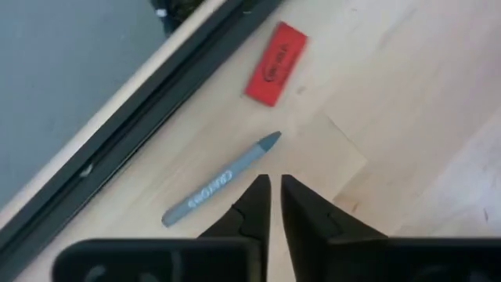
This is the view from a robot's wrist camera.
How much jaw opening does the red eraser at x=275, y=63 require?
Approx. 0.7 inches.
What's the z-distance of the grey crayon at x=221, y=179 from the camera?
Approx. 6.0 inches.
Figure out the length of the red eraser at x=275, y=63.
Approx. 1.8 inches.
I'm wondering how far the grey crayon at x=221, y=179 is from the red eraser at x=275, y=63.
Approx. 3.0 inches.
